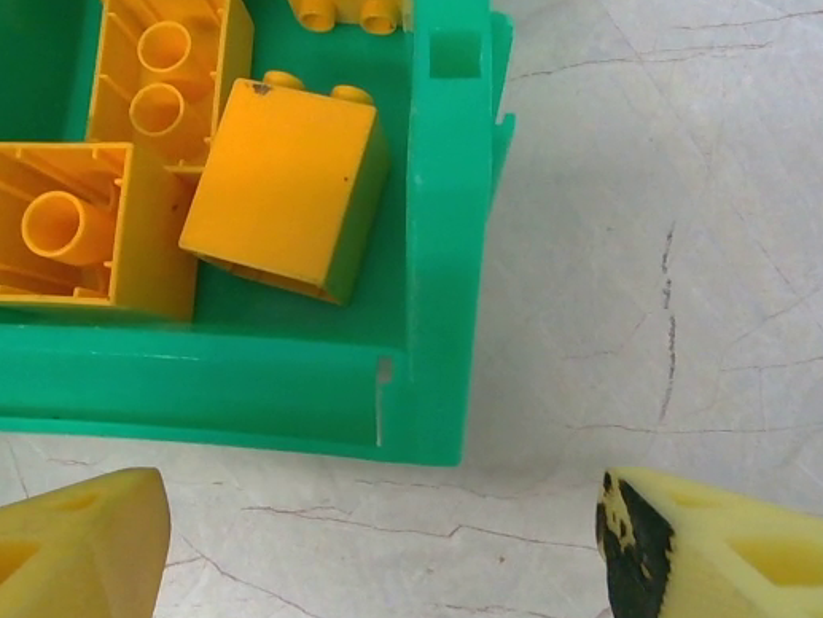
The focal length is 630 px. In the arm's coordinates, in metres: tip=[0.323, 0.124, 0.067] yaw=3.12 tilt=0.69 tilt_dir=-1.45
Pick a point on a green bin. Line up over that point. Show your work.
Green bin: at (443, 199)
Where the gripper would land: (408, 467)
Gap right in the picture ~ 0.010 m
Gap up in the picture ~ 0.041 m
Picture right, in the arm's axes = (cos(yaw), sin(yaw)) = (cos(3.12), sin(3.12)) = (-1.000, 0.022)
Picture up, in the arm's axes = (-sin(yaw), cos(yaw)) = (-0.022, -1.000)
Move = gap right * picture right + gap up * picture up = 0.010 * (-1.000, 0.022) + 0.041 * (-0.022, -1.000) = (-0.011, -0.041) m
New position = tip + move = (0.323, 0.124) + (-0.011, -0.041) = (0.312, 0.083) m
Distance to move = sqrt((-0.011)**2 + (-0.041)**2) = 0.042 m
Lined up already (within 0.02 m)? 0.042 >= 0.02, so no
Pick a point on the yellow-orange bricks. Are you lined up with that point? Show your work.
Yellow-orange bricks: at (285, 191)
Where the gripper would land: (408, 467)
Gap right in the picture ~ -0.021 m
Gap up in the picture ~ 0.057 m
Picture right, in the arm's axes = (cos(yaw), sin(yaw)) = (cos(3.12), sin(3.12)) = (-1.000, 0.022)
Picture up, in the arm's axes = (-sin(yaw), cos(yaw)) = (-0.022, -1.000)
Move = gap right * picture right + gap up * picture up = -0.021 * (-1.000, 0.022) + 0.057 * (-0.022, -1.000) = (0.020, -0.057) m
New position = tip + move = (0.323, 0.124) + (0.020, -0.057) = (0.343, 0.067) m
Distance to move = sqrt(0.020**2 + (-0.057)**2) = 0.060 m
Lined up (within 0.02 m)? 0.060 >= 0.02, so no
